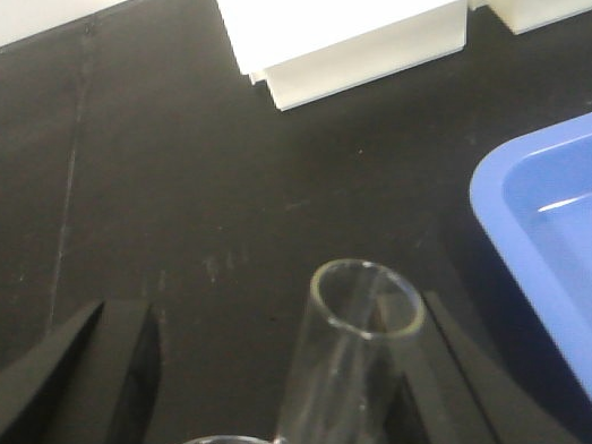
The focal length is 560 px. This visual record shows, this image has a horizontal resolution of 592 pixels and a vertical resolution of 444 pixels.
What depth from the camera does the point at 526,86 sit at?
33.7 cm

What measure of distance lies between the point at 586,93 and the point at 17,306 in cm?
35.6

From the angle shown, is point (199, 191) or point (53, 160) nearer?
point (199, 191)

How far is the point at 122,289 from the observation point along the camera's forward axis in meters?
0.32

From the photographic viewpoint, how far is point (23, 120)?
0.48m

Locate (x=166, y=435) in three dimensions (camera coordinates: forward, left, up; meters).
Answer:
(0.253, 0.058, -0.095)

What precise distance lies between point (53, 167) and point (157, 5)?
0.772 feet

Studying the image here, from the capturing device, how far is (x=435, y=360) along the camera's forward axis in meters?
0.09

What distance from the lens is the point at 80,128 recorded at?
17.68 inches

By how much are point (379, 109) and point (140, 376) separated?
11.47 inches

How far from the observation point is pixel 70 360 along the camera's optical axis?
90 millimetres

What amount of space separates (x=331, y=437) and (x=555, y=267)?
18.7cm

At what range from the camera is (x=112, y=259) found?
1.117 feet

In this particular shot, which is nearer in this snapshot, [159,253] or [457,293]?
[457,293]

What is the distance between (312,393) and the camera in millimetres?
105

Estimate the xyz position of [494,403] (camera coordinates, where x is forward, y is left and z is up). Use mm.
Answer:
(84, -28, -26)

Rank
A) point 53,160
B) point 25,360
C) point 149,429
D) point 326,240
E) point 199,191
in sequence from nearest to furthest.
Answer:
point 25,360 → point 149,429 → point 326,240 → point 199,191 → point 53,160

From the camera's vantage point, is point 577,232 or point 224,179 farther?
point 224,179

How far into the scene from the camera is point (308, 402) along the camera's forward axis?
4.23 inches

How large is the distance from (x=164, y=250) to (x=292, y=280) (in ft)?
0.29

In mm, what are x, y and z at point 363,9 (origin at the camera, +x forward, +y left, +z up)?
(332, -41, 127)

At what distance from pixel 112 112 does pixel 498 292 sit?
332 millimetres

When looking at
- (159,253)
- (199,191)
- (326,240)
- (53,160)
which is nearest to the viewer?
(326,240)
